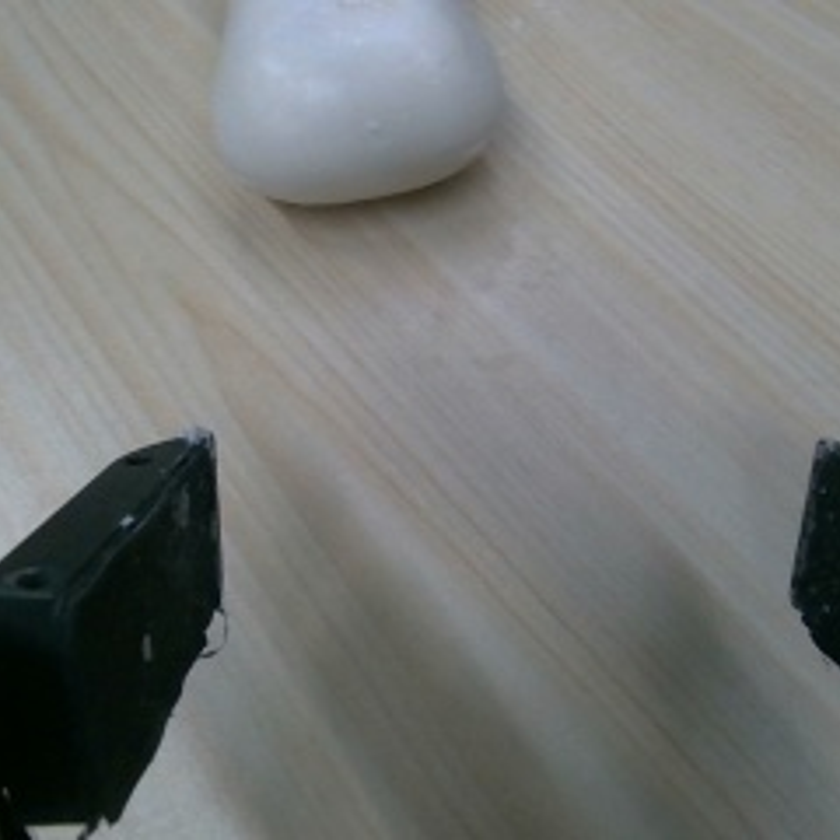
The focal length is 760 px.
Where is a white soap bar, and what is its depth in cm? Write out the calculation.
Position in the image: (358, 96)
Edge pixels: (215, 101), (502, 101)
Size in pixels = 502 - 215 = 287 px
Real size ≈ 5.1 cm
Depth = focal length · real size / size in pixels = 760 · 5.1 / 287 = 13.5 cm
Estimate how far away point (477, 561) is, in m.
0.125
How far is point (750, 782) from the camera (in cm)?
11.3
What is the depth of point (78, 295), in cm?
14.4
